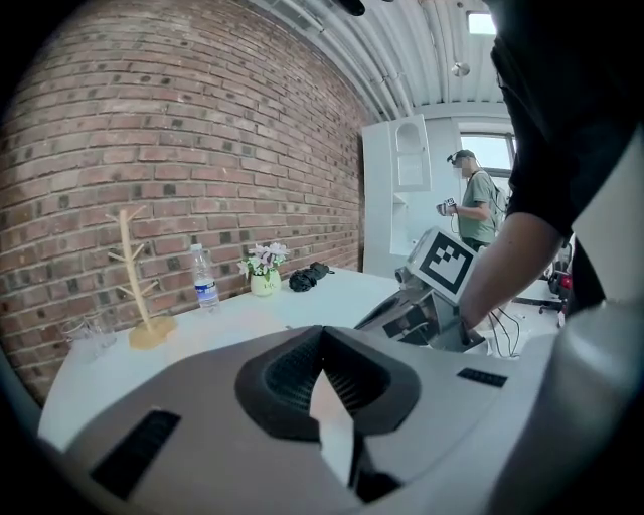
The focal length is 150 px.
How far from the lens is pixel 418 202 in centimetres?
199.6

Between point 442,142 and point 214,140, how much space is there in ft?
9.06

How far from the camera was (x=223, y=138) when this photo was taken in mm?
431

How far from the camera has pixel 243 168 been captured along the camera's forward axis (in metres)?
0.52

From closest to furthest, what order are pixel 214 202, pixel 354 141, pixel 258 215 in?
pixel 214 202 < pixel 258 215 < pixel 354 141

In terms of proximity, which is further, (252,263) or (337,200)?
(337,200)

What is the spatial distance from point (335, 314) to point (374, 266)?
994 millimetres

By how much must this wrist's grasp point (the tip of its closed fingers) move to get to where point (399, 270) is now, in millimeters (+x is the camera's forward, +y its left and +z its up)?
(99, -108, 29)

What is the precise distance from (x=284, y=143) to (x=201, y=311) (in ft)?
2.65

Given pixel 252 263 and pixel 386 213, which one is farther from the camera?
pixel 386 213

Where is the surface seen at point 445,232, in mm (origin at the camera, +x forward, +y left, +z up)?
(145, -141, 24)

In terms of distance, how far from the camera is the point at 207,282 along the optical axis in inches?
14.92

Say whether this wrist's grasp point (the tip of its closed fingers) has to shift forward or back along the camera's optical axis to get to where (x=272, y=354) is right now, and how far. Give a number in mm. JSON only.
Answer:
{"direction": "back", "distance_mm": 46}

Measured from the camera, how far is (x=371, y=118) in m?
1.49

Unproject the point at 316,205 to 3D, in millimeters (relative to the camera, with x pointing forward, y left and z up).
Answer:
(895, 30, 291)

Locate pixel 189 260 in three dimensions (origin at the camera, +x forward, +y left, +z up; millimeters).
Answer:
(416, 440, -21)

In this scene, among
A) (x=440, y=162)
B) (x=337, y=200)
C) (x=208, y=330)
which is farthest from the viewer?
(x=440, y=162)

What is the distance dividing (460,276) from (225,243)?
640mm

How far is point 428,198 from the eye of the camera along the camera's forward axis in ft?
6.24

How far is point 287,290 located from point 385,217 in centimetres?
100.7

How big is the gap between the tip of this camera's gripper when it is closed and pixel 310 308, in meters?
0.39

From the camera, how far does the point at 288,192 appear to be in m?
0.72

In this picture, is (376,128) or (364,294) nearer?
(364,294)

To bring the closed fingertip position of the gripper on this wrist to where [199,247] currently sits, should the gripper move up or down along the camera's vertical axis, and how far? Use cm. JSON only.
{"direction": "up", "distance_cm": 7.0}

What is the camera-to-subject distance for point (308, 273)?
622 millimetres

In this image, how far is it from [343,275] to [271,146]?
0.72m

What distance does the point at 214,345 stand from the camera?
29.0 centimetres
